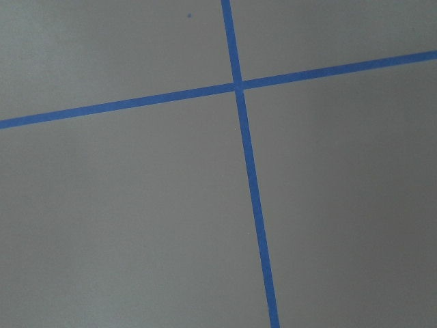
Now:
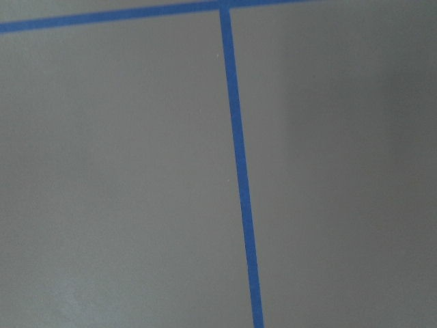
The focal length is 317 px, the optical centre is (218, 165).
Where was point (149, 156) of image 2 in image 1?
[181, 214]
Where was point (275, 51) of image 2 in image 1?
[283, 123]
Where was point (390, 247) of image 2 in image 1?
[393, 287]
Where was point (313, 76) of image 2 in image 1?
[316, 141]
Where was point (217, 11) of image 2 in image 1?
[233, 92]
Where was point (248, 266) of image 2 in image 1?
[269, 306]
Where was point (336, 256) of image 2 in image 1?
[345, 296]
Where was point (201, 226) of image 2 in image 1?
[227, 272]
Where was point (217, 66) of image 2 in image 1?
[235, 137]
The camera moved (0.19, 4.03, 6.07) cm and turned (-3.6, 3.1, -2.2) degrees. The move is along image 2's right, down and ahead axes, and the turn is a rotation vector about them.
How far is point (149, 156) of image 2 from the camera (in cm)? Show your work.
In image 1: (181, 214)
Lens distortion: small
Without the rotation = (181, 214) rotated by (3.6, -3.1, 2.2) degrees = (162, 192)
Disparity in y = 192 - 156 = 36 px
Pixels from centre = 192 - 165 = 27 px
Depth = (focal length · move down - pixels from centre · move ahead) / disparity = (317 · 4.03 - 27 · 6.07) / 36 = (1277.51 - 163.89) / 36 = 1113.62 / 36 = 30.9 cm
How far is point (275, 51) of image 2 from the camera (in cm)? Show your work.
In image 1: (283, 123)
Lens distortion: small
Without the rotation = (283, 123) rotated by (3.6, -3.1, 2.2) degrees = (268, 105)
Disparity in y = 105 - 51 = 54 px
Pixels from centre = 105 - 165 = -60 px
Depth = (focal length · move down - pixels from centre · move ahead) / disparity = (317 · 4.03 - (-60) · 6.07) / 54 = (1277.51 - (-364.2)) / 54 = 1641.71 / 54 = 30.4 cm
